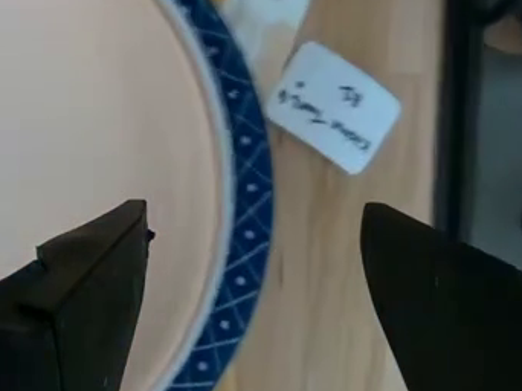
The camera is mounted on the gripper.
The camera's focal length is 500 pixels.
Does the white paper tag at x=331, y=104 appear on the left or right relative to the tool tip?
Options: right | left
right
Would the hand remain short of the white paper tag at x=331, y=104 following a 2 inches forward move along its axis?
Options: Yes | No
Yes
